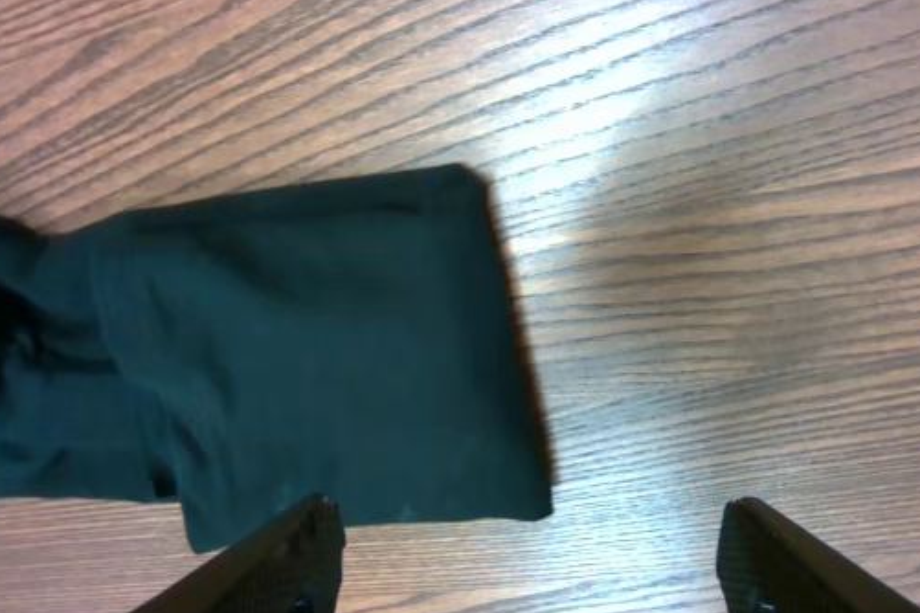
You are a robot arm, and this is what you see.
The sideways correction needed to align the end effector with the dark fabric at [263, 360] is 11.8 cm to the left.
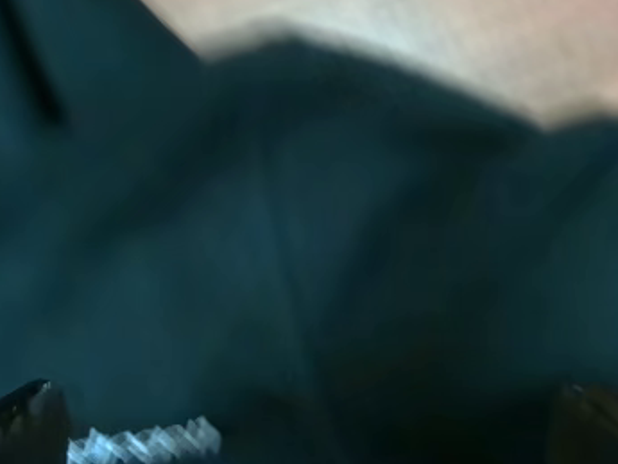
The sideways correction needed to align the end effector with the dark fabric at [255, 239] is 2.0 cm to the left.
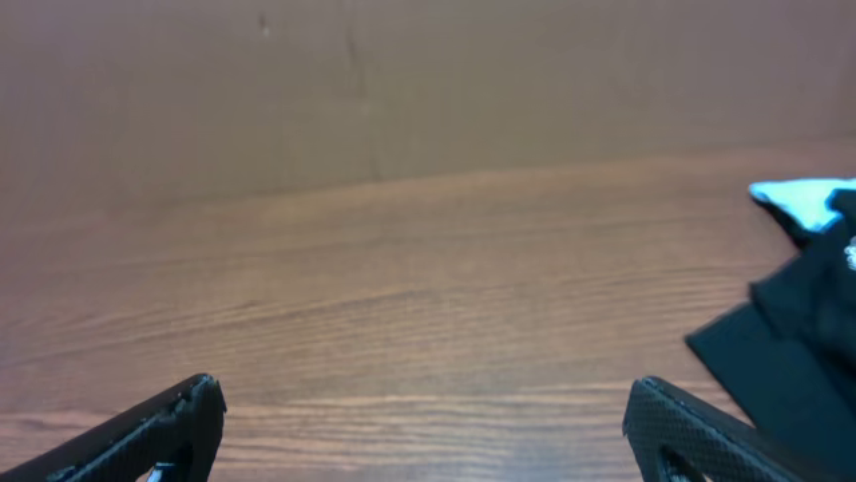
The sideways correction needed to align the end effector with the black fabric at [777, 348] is 25.3 cm to the right.
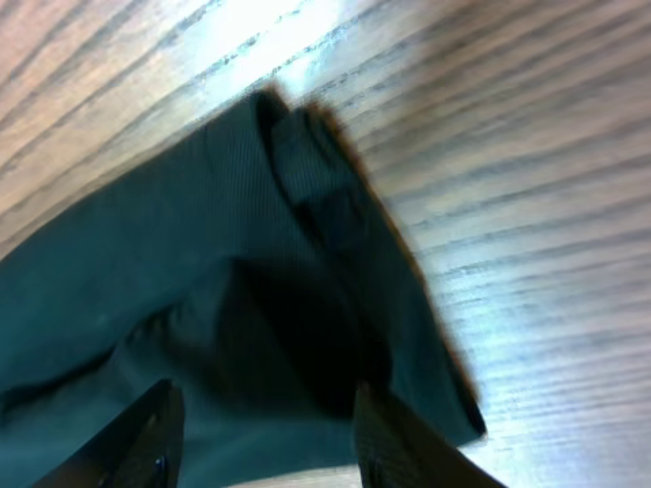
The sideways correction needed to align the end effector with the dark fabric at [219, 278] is 1.5 cm to the left.
